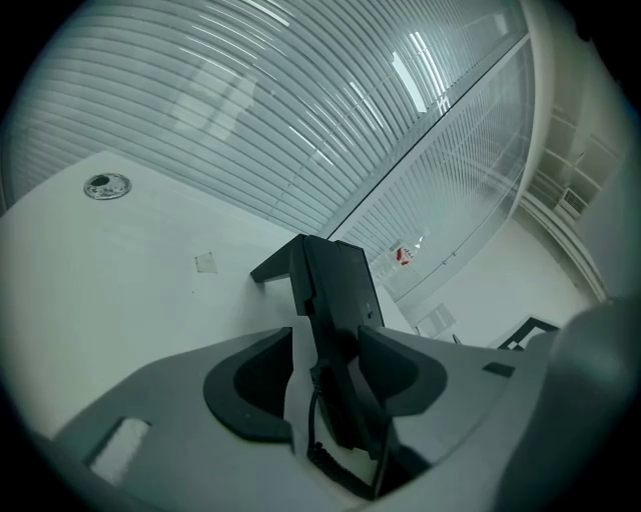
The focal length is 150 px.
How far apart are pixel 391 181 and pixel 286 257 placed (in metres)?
0.338

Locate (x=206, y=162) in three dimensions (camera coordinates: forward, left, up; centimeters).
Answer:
(20.8, 21.0, 16.9)

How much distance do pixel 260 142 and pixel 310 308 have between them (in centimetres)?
29.1

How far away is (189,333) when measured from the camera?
0.295 feet

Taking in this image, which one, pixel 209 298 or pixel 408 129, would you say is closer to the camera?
pixel 209 298

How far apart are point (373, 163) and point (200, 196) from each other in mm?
378

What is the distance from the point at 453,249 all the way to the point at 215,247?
4.434ft

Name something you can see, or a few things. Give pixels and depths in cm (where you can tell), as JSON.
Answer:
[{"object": "black handset", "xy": [336, 291], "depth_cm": 11.6}, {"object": "round cable grommet", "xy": [105, 186]}]

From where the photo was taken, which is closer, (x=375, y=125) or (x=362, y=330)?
(x=362, y=330)

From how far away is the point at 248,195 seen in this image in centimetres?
28.8

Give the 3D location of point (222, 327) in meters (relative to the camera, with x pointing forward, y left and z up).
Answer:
(0.114, 0.090, -0.065)

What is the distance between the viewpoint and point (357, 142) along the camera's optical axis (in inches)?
11.20

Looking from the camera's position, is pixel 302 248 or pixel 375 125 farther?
pixel 375 125

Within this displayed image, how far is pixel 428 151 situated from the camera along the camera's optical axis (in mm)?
343

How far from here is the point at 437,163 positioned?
0.382 m

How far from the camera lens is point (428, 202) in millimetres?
501

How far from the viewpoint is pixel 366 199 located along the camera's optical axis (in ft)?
1.156

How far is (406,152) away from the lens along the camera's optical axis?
29.9 centimetres
